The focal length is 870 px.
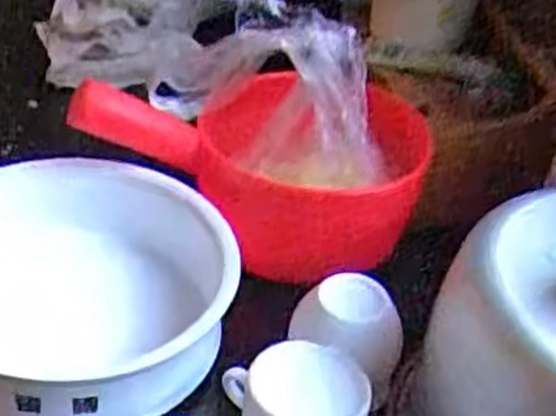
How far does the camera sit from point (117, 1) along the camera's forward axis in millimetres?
930

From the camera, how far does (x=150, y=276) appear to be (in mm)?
677

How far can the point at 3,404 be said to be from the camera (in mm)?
500

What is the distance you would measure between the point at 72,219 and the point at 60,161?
4.6 centimetres

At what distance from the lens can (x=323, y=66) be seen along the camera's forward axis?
0.620 m

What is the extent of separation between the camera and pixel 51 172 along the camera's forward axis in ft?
2.116

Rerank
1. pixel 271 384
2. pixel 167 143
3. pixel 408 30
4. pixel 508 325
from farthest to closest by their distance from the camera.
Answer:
1. pixel 408 30
2. pixel 167 143
3. pixel 271 384
4. pixel 508 325

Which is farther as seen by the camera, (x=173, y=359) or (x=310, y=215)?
(x=310, y=215)

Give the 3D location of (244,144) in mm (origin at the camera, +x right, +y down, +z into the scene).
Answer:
(-27, -49, 679)

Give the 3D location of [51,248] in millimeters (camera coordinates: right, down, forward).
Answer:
(-182, 33, 681)

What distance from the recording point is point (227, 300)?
52.8 cm

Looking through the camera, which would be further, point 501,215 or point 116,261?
point 116,261

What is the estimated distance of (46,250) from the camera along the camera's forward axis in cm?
68.1

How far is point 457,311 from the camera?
0.511m

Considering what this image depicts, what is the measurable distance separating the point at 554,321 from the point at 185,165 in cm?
31.0

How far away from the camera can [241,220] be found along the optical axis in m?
0.683

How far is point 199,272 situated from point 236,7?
0.203 m

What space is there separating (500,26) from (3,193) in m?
0.453

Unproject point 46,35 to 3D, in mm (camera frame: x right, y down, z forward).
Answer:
(-249, -186, 916)

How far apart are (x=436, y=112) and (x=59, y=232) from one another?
1.145 ft

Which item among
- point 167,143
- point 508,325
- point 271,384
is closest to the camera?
point 508,325

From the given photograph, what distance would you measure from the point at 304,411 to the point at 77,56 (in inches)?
20.98

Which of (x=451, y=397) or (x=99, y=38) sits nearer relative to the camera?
(x=451, y=397)
